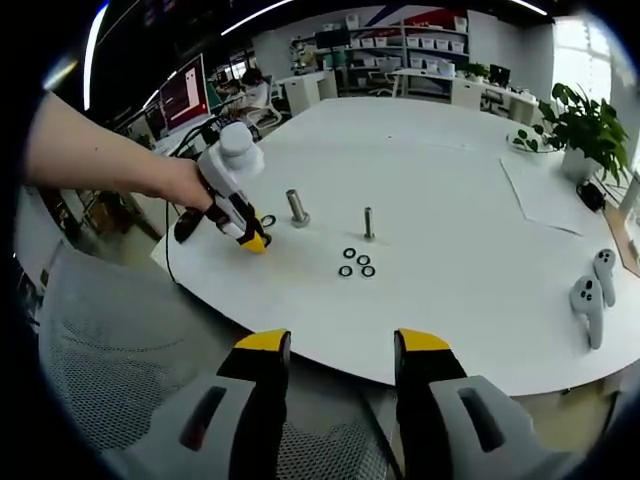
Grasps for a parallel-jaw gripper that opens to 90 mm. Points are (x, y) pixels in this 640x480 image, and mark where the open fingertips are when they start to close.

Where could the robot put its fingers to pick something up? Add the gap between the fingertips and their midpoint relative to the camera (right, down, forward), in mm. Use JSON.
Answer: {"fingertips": [[287, 217], [306, 197]], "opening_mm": 51, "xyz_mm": [-60, -54, 348]}

